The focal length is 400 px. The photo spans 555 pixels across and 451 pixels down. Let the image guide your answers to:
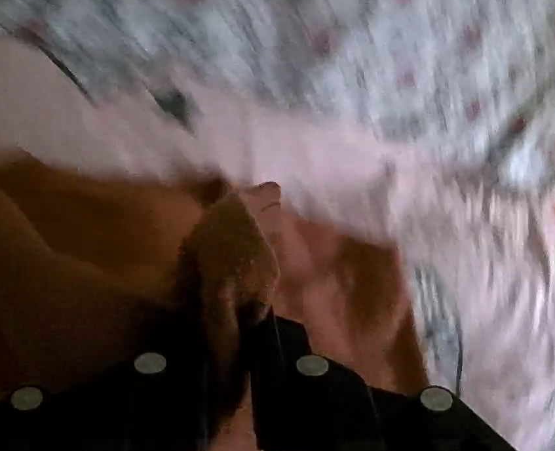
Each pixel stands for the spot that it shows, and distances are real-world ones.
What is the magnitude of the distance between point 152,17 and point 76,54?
2.73 inches

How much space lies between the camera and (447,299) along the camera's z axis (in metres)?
0.368

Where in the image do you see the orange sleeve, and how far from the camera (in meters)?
(233, 247), 0.116 meters

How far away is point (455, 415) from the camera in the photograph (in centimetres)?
7.2

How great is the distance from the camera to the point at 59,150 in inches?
8.87

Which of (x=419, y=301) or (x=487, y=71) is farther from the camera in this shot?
(x=487, y=71)

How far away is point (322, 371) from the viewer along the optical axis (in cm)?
8.6

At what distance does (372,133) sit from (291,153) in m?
0.146

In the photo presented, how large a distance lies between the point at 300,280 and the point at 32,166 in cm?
19.1

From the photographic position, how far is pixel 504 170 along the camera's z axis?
0.604 m

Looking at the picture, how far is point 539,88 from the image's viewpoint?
1.697 feet

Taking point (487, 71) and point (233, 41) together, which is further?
point (487, 71)

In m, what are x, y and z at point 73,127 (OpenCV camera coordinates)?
(-0.135, -0.063, 0.238)

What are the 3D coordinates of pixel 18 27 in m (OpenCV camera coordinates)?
(-0.208, -0.158, 0.249)

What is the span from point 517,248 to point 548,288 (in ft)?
0.288

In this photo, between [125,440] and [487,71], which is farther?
[487,71]

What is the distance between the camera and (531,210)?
0.611 metres

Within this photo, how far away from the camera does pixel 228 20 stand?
31.0cm
